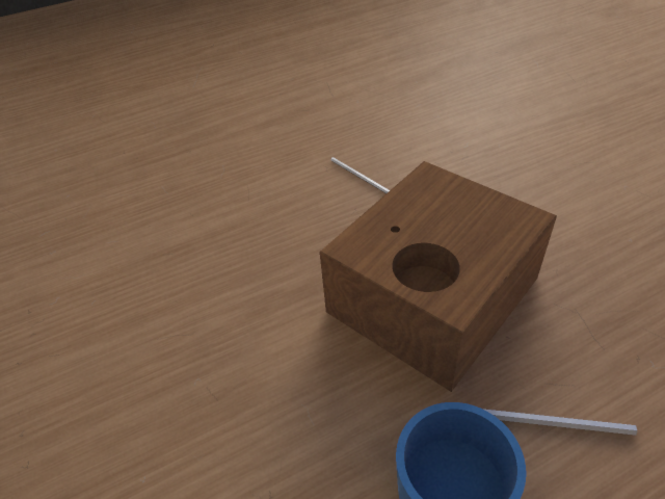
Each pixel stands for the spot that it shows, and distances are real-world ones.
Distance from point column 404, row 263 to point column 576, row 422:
103 mm
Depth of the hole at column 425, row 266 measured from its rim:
16 mm
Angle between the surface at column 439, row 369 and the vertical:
0 deg
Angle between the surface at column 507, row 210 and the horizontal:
0 deg
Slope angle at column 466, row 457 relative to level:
0 deg
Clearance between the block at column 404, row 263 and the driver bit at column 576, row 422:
8 mm
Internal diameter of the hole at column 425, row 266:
31 mm
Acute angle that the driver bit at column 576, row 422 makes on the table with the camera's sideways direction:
9 deg
